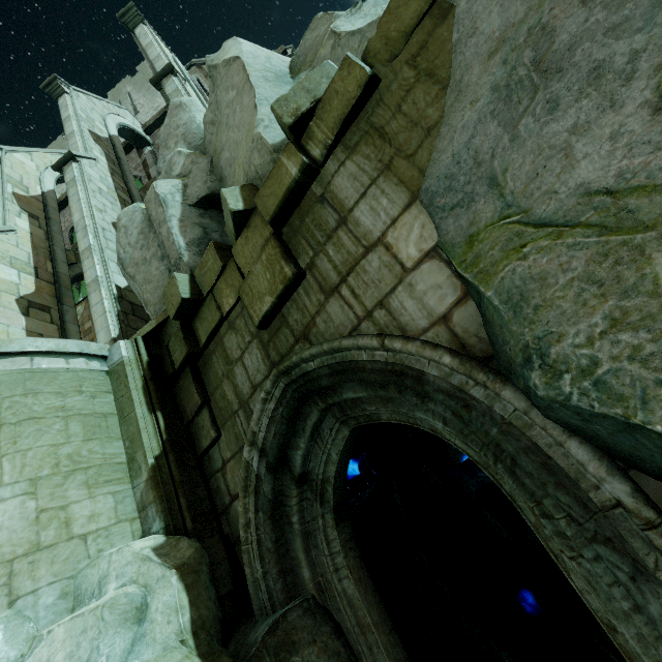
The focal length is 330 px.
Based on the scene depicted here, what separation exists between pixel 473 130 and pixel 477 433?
2.44 metres

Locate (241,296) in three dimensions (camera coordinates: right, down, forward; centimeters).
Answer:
(-118, -46, 438)

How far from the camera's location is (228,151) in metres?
5.89

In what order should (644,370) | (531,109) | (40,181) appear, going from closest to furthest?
(644,370), (531,109), (40,181)

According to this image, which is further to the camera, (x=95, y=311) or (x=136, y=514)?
(x=95, y=311)

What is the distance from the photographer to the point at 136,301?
9016mm

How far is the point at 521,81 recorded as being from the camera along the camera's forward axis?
227 cm

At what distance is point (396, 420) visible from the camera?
3730mm

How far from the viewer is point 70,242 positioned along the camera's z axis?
2066cm

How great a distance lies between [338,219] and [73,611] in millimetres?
4826

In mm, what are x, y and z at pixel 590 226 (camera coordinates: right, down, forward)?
(1449, -587, 1852)

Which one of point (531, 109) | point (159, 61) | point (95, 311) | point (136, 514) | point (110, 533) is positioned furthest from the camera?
point (159, 61)

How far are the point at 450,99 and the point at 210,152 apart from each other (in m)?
5.81

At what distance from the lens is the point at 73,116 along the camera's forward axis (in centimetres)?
1329

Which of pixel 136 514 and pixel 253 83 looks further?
pixel 253 83

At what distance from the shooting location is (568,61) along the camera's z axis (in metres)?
2.03

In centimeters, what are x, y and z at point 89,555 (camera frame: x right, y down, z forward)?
(-270, 252, 370)

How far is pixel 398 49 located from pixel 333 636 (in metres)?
6.17

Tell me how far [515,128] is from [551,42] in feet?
1.65

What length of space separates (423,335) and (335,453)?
7.34 ft

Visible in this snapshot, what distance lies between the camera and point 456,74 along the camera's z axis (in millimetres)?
2754

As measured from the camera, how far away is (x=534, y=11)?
7.35 ft

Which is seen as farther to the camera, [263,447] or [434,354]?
[263,447]
